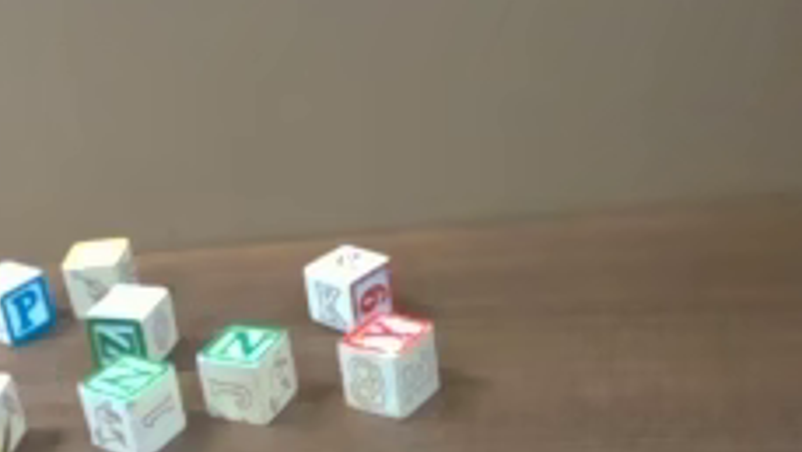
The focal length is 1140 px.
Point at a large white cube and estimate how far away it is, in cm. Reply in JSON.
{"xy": [131, 320], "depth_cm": 51.7}
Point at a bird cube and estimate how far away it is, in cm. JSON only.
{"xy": [131, 397], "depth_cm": 45.7}
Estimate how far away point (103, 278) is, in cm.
57.9
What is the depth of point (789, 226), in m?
0.573
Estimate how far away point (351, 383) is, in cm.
47.6
